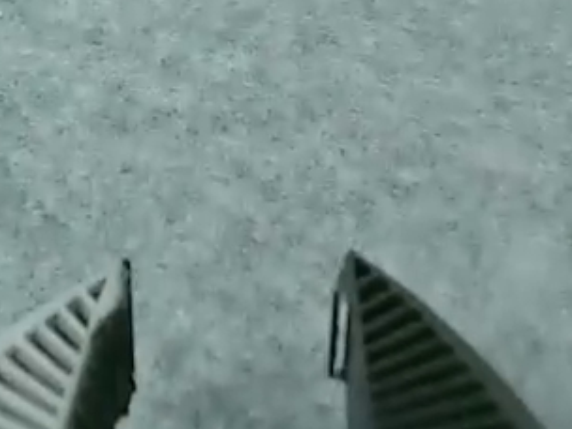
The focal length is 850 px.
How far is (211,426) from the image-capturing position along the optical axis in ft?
0.62

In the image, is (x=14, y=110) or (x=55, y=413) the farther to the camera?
(x=14, y=110)

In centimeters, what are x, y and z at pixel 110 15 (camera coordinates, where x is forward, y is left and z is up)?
(22.5, 4.7, 5.4)

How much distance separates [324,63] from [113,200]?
0.07m

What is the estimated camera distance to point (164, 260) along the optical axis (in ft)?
0.66

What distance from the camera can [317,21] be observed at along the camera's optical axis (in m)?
0.24

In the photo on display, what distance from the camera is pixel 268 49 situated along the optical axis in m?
0.23

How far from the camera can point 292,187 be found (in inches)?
8.46

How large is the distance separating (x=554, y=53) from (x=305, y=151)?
0.08 meters

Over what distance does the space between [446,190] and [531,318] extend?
0.119ft

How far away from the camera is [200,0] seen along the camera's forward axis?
9.12 inches

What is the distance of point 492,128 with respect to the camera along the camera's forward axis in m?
0.23

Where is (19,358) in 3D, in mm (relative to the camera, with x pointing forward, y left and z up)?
(102, 32, -17)

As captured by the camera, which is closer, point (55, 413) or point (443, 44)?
point (55, 413)

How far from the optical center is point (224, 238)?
206 millimetres

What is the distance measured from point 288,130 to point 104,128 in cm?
4.7

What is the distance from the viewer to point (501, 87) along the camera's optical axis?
0.791 ft

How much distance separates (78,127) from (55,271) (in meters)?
0.04

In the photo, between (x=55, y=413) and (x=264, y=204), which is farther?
(x=264, y=204)

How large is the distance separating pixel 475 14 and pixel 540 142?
42 mm

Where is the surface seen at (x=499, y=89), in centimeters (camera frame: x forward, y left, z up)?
(24.1, -5.9, 3.5)
